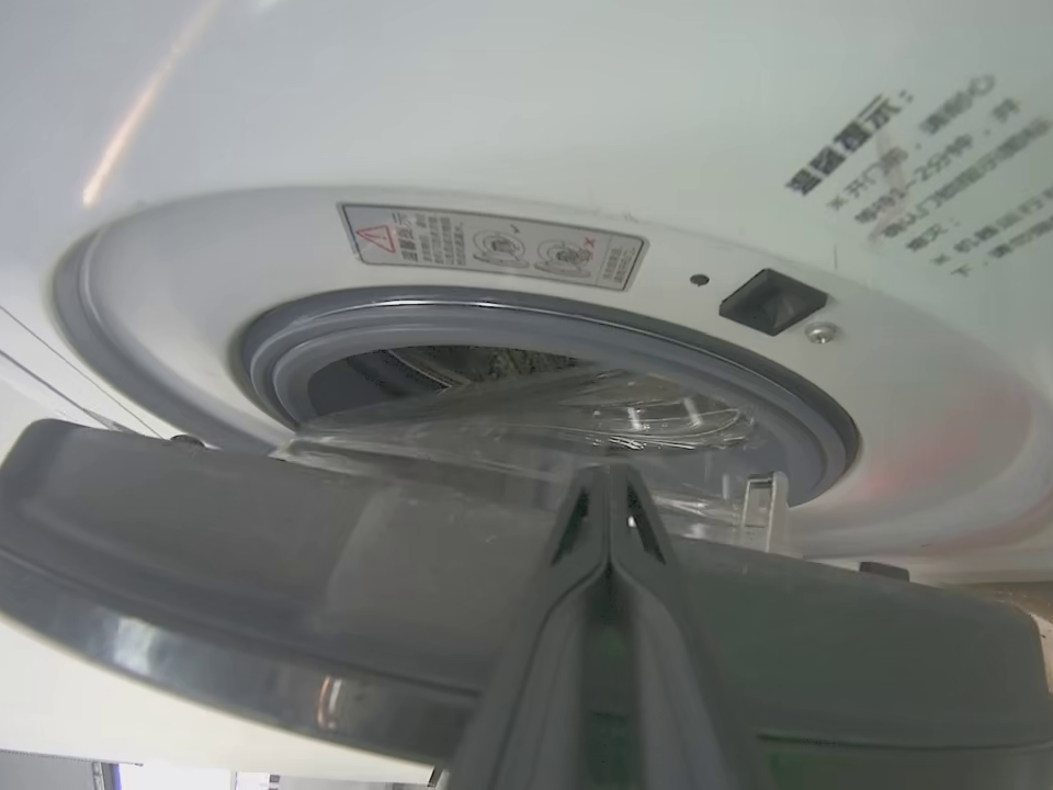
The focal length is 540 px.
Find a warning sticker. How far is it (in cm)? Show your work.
Location: (491, 246)
Edge pixels: (347, 230), (637, 261)
Size in the image = sqrt((637 - 347)^2 + (261 - 230)^2) = 292 px
Actual size ≈ 7.9 cm
Depth = focal length * actual size / size in the image = 540 * 7.9 / 292 = 14.6 cm
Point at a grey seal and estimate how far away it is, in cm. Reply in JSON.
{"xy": [506, 323], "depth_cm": 17.8}
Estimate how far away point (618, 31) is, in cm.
6.9
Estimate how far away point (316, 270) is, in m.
0.167
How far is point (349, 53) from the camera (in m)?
0.077
